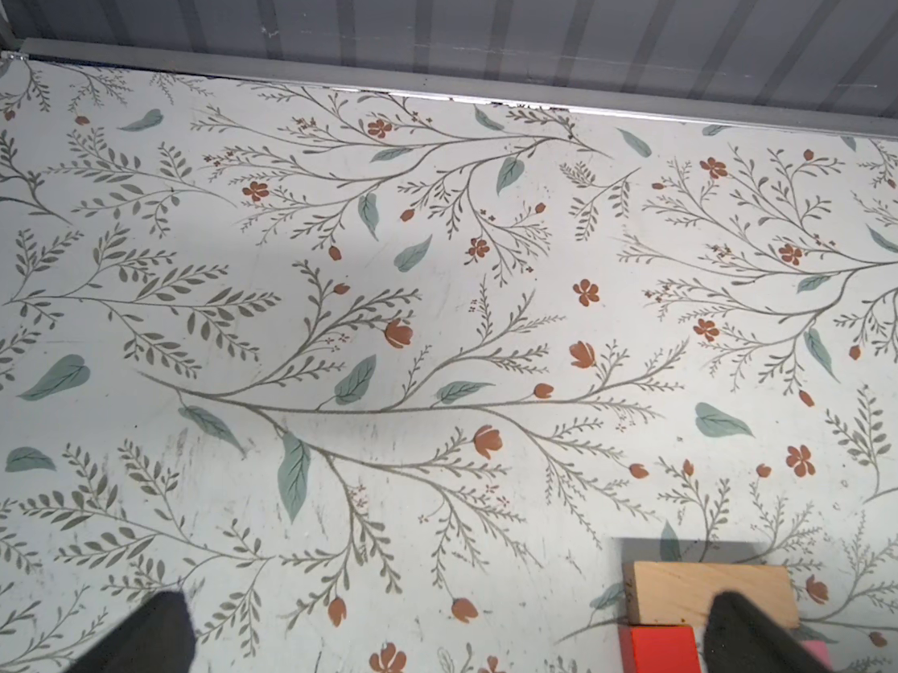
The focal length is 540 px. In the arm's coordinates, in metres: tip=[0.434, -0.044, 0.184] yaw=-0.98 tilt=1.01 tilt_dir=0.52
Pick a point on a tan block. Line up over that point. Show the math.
Tan block: at (677, 584)
Going straight down, the gripper lands at: (403, 637)
Offset right in the picture ≈ 0.123 m
Offset up in the picture ≈ 0.021 m
Picture right, in the arm's axes = (cos(yaw), sin(yaw)) = (cos(-0.98), sin(-0.98)) = (0.557, -0.830)
Picture up, in the arm's axes = (-sin(yaw), cos(yaw)) = (0.830, 0.557)
Move = offset right × picture right + offset up × picture up = 0.123 × (0.557, -0.830) + 0.021 × (0.830, 0.557) = (0.086, -0.090) m
Goal = tip + move = (0.434, -0.044) + (0.086, -0.090) = (0.520, -0.134) m
Length of the move = √(0.086² + (-0.090)²) = 0.124 m
Lined up before the move (within 0.02 m)? 0.124 ≥ 0.02, so no
